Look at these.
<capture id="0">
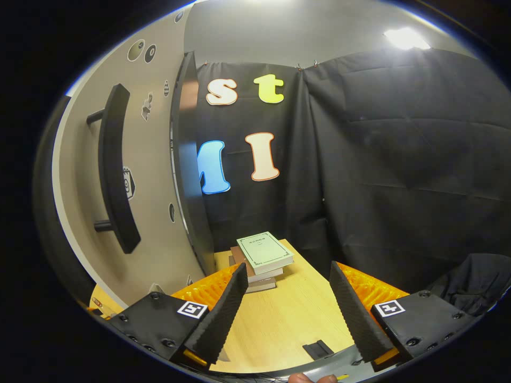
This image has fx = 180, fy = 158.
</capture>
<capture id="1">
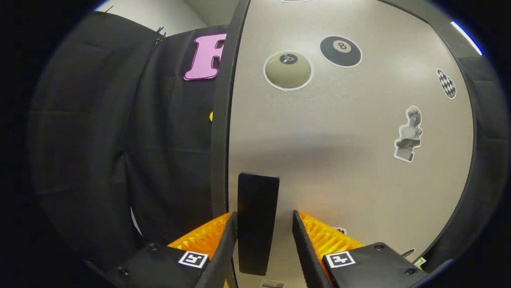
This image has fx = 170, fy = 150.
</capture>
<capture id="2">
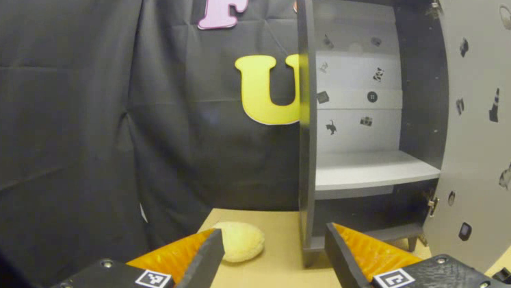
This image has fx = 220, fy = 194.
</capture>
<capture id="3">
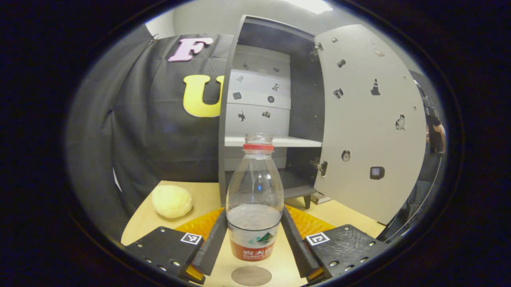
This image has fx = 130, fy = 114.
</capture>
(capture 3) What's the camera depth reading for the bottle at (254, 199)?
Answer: 10.5cm
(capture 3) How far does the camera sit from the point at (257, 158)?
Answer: 11.8cm
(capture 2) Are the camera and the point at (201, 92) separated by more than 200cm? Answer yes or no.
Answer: No
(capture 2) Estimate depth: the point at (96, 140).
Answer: 62.1cm
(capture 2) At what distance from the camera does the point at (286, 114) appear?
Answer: 77.6cm
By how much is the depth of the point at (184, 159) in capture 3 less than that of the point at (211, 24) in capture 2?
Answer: 17.0cm
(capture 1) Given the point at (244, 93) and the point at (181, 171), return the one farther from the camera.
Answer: The point at (181, 171)
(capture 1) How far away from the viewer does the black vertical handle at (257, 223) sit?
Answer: 12.1cm
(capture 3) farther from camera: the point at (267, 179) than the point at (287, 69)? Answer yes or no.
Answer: No
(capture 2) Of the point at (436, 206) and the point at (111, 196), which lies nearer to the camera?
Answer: The point at (436, 206)
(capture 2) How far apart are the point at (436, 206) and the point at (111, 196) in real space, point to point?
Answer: 101.8cm
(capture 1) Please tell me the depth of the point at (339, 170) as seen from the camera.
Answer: 11.3cm
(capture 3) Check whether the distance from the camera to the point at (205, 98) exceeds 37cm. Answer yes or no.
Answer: Yes
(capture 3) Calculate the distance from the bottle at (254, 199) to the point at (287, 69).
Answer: 76.7cm
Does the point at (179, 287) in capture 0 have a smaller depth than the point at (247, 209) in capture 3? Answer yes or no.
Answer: No
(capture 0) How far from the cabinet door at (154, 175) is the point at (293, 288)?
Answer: 59.1cm
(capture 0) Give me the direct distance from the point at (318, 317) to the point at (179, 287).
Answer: 41.8cm
